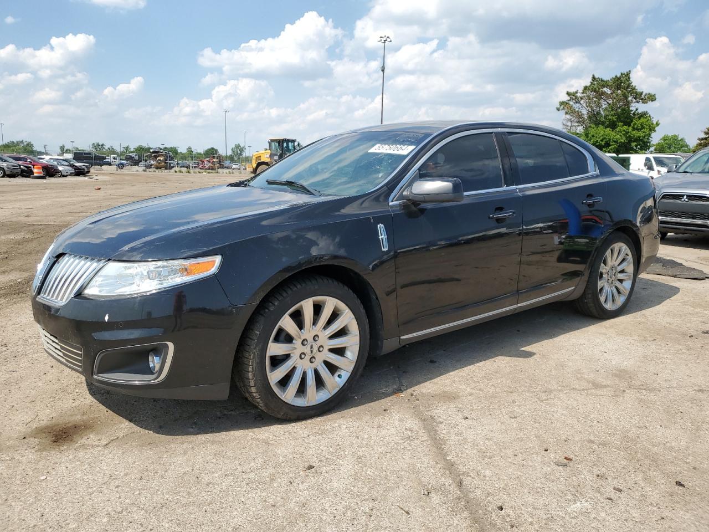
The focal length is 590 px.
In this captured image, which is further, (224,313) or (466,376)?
(466,376)

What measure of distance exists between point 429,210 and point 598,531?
6.45ft

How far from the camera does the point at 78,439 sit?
2957 mm

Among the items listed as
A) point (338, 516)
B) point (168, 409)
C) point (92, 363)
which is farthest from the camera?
point (168, 409)

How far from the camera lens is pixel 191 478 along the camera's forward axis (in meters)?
2.61

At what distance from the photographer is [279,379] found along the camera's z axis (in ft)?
9.94

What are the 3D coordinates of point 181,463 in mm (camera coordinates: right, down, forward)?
(-808, 921, 2736)

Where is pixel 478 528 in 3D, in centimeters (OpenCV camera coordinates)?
(48, 102, 228)

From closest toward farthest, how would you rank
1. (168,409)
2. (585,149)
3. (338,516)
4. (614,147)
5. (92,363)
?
(338,516) → (92,363) → (168,409) → (585,149) → (614,147)

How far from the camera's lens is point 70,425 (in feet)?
10.2

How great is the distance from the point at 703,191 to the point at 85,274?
8653 mm

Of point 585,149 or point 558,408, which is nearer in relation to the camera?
point 558,408

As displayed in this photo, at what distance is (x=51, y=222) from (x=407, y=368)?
9.51m

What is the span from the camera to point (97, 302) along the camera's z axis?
274 centimetres

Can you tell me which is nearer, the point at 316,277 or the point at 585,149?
the point at 316,277

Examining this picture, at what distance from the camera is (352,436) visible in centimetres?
300

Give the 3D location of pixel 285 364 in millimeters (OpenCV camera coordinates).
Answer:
(-359, 514, 3049)

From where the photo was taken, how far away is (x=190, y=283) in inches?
108

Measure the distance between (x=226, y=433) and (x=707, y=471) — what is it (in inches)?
90.7

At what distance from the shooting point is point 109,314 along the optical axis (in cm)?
270

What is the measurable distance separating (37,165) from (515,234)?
4062 cm

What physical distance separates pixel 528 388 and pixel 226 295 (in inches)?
77.6

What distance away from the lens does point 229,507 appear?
2404 mm
